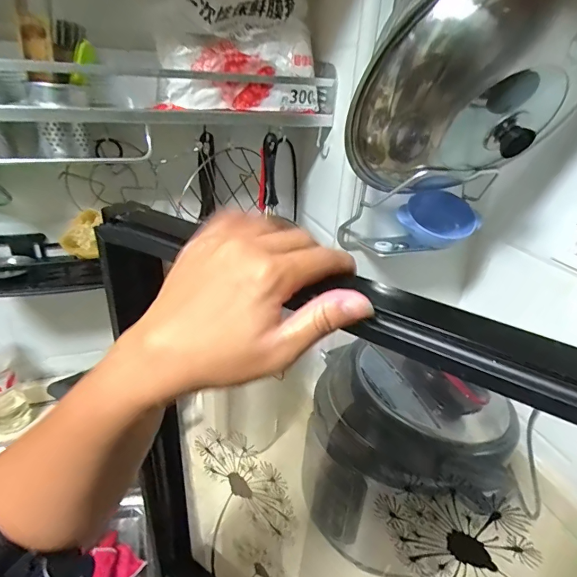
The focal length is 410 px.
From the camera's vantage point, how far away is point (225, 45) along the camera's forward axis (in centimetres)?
65.1

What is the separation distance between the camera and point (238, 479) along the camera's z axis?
422 mm

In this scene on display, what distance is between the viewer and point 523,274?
757mm

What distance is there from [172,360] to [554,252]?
710 mm

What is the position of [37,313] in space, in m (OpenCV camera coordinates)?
(-0.545, 0.055, 0.897)

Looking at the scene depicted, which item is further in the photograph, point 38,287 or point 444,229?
point 444,229

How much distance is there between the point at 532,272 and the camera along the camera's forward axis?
0.739m

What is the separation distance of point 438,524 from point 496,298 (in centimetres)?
62.6

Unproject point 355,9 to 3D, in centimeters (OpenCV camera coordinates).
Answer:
(9.8, -41.2, 60.8)

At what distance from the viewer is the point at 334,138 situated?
721mm

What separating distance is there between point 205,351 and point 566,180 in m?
0.706

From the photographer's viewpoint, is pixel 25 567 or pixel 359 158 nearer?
pixel 25 567

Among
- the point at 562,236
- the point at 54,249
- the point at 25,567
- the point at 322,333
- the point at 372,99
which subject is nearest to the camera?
the point at 322,333

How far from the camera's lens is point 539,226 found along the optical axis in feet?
2.372

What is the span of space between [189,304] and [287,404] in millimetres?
638

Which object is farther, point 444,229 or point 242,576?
point 444,229

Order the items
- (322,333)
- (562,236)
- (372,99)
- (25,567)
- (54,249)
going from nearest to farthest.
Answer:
(322,333), (25,567), (372,99), (562,236), (54,249)

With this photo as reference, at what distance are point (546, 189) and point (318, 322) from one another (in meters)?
0.682

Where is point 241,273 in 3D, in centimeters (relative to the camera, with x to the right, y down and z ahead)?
(-2.4, -0.7, 21.1)

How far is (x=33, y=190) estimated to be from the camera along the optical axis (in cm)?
69.5

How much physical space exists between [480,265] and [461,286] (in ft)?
0.203

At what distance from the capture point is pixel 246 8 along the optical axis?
2.017ft

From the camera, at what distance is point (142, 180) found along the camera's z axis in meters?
0.770
